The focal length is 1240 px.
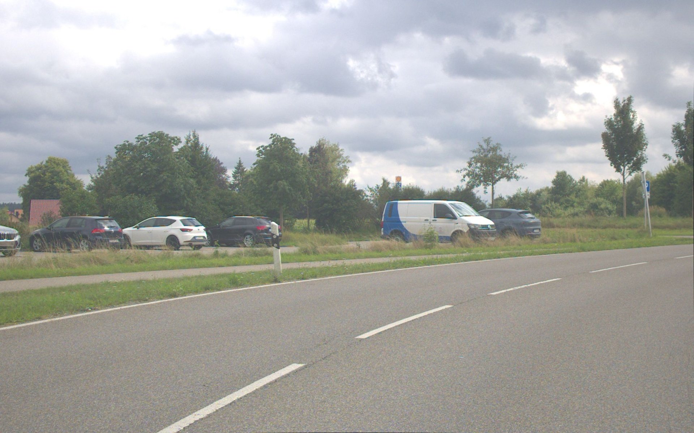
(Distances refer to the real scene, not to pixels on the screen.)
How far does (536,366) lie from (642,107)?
213 ft

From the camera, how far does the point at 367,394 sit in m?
9.45

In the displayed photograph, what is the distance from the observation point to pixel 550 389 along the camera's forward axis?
32.2 feet

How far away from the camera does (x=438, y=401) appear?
9270mm

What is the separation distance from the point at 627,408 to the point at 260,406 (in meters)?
2.72

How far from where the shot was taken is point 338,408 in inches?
352

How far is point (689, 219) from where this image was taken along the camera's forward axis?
70.2 m

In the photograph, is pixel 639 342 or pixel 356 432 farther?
pixel 639 342

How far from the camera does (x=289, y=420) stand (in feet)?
27.4

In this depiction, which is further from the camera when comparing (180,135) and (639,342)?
(180,135)

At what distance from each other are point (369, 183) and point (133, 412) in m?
64.4

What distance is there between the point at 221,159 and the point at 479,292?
176ft

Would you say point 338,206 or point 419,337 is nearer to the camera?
point 419,337

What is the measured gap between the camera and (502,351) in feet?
39.3

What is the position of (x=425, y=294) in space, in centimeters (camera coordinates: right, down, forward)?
(121, 122, 1854)

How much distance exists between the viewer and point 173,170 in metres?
58.6

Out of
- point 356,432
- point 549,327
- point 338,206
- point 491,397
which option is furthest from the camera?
point 338,206

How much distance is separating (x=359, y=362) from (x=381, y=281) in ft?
32.0

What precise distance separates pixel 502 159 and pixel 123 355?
2483 inches

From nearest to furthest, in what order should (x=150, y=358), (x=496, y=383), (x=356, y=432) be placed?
(x=356, y=432) → (x=496, y=383) → (x=150, y=358)

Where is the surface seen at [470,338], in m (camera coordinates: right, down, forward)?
(1.32, 1.32, 12.99)

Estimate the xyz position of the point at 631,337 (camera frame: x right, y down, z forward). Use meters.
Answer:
(3.13, 1.36, 13.53)

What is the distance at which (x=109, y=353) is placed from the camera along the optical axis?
11508 millimetres
